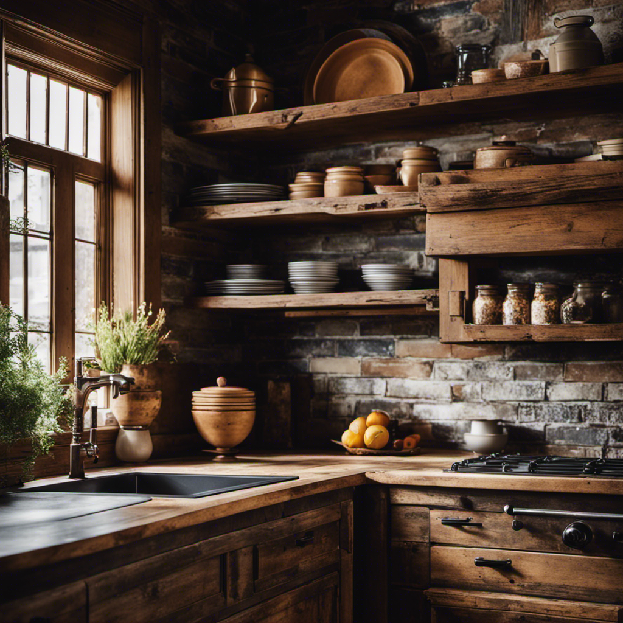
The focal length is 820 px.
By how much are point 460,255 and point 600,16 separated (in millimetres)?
1202

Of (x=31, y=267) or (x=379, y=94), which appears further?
(x=379, y=94)

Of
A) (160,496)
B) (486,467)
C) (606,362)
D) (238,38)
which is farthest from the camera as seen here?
(238,38)

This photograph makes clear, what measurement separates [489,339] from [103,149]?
172cm

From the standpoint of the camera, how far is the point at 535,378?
3.42 metres

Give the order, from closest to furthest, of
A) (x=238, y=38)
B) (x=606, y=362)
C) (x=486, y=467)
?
(x=486, y=467)
(x=606, y=362)
(x=238, y=38)

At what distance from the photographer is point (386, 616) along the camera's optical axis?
2.79m

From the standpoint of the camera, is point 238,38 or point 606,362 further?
point 238,38

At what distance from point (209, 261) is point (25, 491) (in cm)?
163

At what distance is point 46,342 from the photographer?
3023 mm

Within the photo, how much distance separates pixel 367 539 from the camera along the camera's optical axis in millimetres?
2840

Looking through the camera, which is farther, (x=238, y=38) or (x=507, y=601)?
(x=238, y=38)

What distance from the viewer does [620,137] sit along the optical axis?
324 centimetres

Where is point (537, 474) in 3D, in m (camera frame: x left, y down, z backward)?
(-0.73, 0.53, -2.65)

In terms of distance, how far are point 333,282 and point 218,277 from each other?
61 cm

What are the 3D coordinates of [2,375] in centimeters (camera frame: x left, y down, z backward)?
(88, 18, -235)

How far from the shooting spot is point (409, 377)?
3643 mm

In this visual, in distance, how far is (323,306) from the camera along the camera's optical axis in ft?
11.4

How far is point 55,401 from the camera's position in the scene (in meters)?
2.54

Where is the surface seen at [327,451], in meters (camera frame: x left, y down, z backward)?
(-0.07, 0.61, -3.56)

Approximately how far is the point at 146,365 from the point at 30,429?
81cm

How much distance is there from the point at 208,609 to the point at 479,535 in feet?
3.37

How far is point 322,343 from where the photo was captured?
12.6ft
